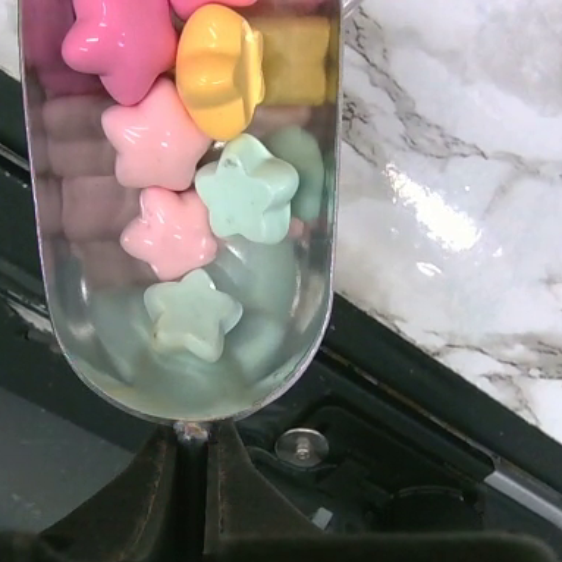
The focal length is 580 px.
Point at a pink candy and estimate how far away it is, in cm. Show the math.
Location: (122, 43)
Endpoints: (62, 52), (175, 52)
Span in the image = 175 - 62 = 113 px
Real span ≈ 2.1 cm
Depth = focal length · real span / span in the image = 580 · 2.1 / 113 = 10.8 cm
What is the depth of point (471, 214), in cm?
23.5
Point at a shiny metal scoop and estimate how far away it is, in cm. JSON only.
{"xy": [282, 282], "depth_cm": 12.4}
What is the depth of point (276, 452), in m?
0.329
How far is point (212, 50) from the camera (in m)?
0.105
